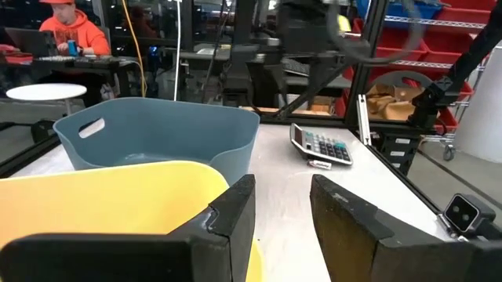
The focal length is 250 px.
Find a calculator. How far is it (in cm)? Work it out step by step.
Position in the image: (321, 148)
Endpoints: (290, 137), (351, 160)
Apparent span = √((351 − 290)² + (160 − 137)²) = 65 px
Real span ≈ 14.7 cm
Depth = focal length × real span ÷ apparent span = 250 × 14.7 ÷ 65 = 56.5 cm
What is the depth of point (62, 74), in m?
2.034
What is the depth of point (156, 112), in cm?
49.0
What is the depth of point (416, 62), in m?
2.180
